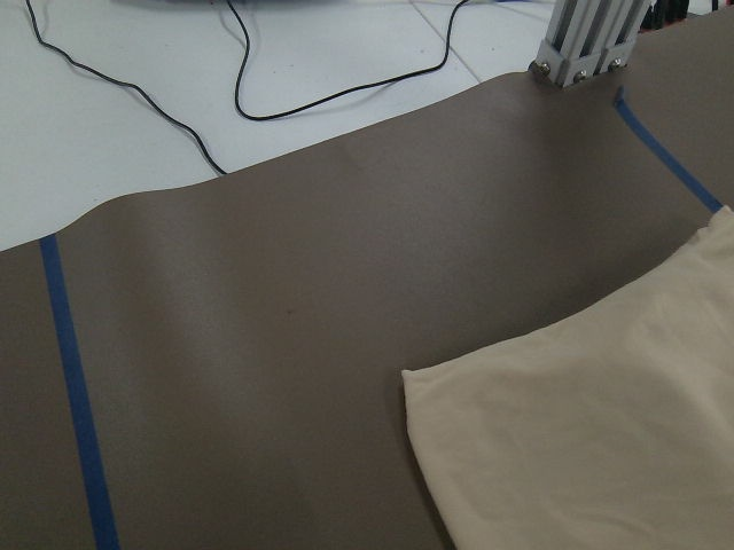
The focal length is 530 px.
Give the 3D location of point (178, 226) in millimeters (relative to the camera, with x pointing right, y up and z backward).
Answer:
(-121, 33, -341)

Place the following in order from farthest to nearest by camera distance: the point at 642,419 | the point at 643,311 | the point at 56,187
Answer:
the point at 56,187 > the point at 643,311 > the point at 642,419

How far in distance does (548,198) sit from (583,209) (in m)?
0.022

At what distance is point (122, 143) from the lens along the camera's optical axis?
52.5 cm

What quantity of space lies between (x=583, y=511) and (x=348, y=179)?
238 millimetres

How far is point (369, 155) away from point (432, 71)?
0.855 feet

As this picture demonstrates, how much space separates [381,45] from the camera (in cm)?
60.4

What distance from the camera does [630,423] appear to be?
273 millimetres

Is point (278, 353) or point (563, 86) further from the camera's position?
point (563, 86)

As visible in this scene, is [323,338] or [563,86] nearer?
[323,338]

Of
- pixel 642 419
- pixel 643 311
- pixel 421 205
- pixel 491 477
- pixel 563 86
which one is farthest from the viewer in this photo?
pixel 563 86

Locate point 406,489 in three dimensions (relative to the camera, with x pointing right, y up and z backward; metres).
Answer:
(0.019, -0.103, -0.258)

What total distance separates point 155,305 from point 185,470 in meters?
0.099

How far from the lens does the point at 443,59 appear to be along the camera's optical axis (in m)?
0.591

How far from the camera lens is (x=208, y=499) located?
0.257 meters

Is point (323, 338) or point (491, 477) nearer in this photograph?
point (491, 477)

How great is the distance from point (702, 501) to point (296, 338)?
0.218 meters

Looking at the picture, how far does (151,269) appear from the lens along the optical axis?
1.064 ft

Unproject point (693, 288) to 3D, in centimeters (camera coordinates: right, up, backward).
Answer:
(19.2, -0.6, -31.3)

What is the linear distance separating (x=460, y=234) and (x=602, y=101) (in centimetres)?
16.7

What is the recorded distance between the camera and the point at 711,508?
0.252 meters

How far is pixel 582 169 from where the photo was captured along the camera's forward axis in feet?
1.191

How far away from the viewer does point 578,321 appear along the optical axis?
0.300 m
